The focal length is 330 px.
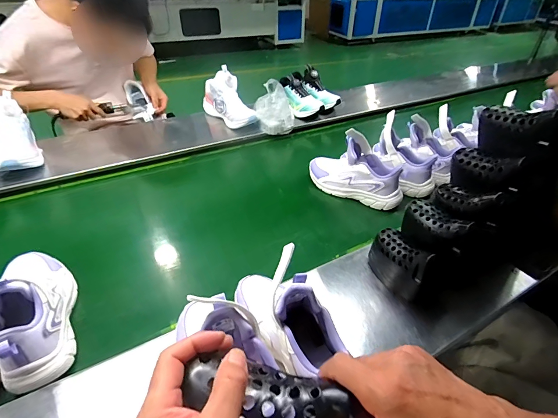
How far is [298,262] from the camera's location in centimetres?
66.7

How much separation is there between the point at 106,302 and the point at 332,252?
0.425m

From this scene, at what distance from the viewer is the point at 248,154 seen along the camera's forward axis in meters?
1.060

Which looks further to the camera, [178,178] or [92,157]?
[92,157]

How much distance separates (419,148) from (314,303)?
0.629m

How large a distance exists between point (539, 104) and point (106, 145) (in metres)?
1.637

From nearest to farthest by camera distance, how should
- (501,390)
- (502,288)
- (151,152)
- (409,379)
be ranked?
(409,379) → (502,288) → (501,390) → (151,152)

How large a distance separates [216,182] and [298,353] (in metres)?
0.638

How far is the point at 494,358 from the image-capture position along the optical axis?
0.819 metres

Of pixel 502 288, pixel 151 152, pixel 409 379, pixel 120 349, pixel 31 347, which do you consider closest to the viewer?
pixel 409 379

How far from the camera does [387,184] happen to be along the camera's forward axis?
753mm

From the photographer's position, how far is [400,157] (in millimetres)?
799

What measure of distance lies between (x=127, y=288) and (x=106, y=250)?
12.1 centimetres

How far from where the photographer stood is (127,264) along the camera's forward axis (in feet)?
2.135

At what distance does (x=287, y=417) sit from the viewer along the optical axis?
24.4cm

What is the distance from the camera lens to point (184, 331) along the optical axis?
0.470 meters

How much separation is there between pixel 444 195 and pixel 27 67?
4.016 feet

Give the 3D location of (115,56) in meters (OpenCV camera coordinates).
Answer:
(-0.543, -0.511, 1.151)

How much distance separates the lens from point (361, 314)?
53.6cm

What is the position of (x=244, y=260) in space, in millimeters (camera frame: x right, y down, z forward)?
(-68, 103, 671)

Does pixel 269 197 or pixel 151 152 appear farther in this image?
pixel 151 152

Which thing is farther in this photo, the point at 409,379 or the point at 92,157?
the point at 92,157

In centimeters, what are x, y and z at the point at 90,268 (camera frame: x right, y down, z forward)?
(-35.2, 11.2, 65.1)
